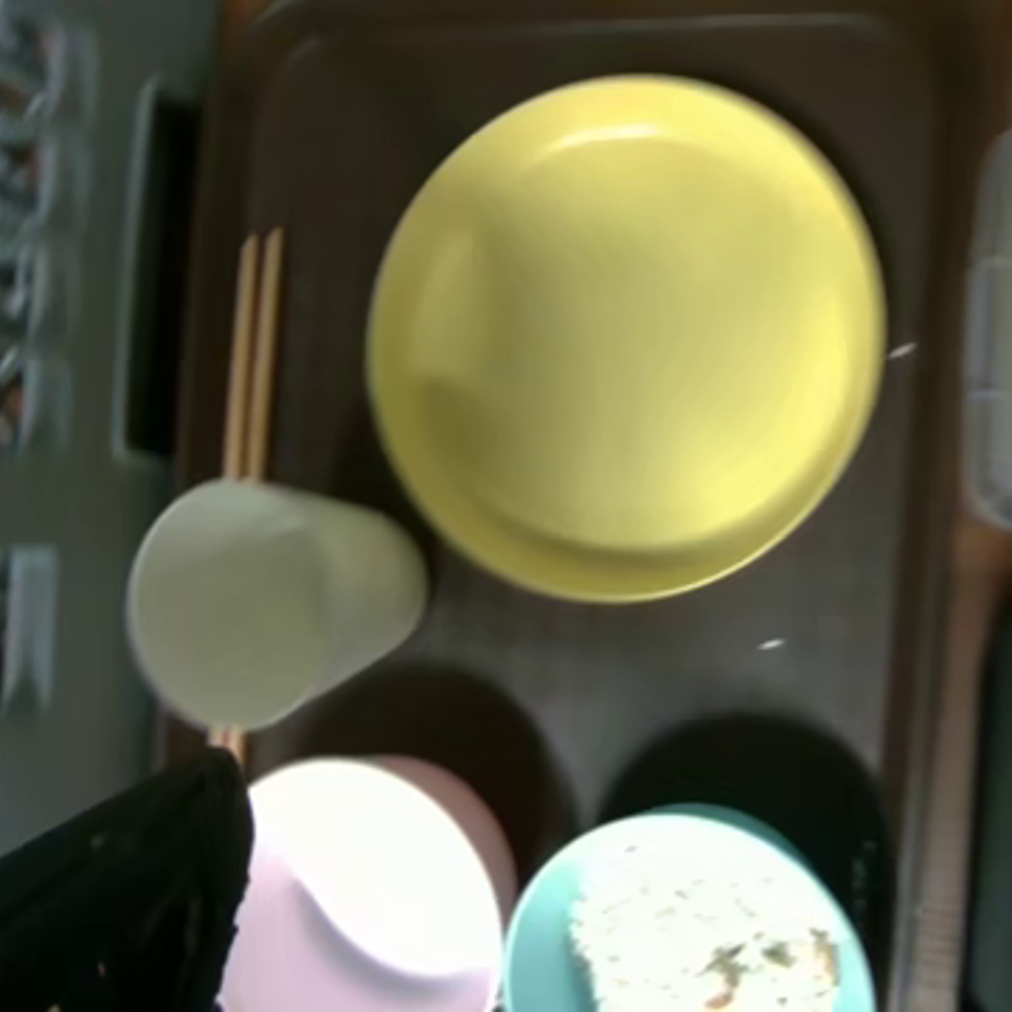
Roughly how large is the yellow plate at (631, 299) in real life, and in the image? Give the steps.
Physical size ≈ 18.6 cm
Edge pixels: (625, 77), (625, 600)
Size in pixels = 600 − 77 = 523 px
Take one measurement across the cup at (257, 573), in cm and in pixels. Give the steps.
Physical size ≈ 7.5 cm
Edge pixels: (204, 485), (327, 690)
Size in pixels = √((327 − 204)² + (690 − 485)²) = 239 px
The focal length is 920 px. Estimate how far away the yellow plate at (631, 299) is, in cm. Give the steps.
Distance = focal length × physical size ÷ size in pixels = 920 × 18.6 ÷ 523 = 32.7 cm
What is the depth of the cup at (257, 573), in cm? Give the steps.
Distance = focal length × physical size ÷ size in pixels = 920 × 7.5 ÷ 239 = 28.9 cm
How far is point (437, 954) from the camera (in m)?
0.354
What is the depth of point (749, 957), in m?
0.317
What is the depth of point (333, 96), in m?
0.368
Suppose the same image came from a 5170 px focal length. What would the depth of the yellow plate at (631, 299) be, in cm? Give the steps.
Distance = focal length × physical size ÷ size in pixels = 5170 × 18.6 ÷ 523 = 183.9 cm
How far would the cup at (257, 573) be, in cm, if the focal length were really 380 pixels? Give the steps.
Distance = focal length × physical size ÷ size in pixels = 380 × 7.5 ÷ 239 = 11.9 cm
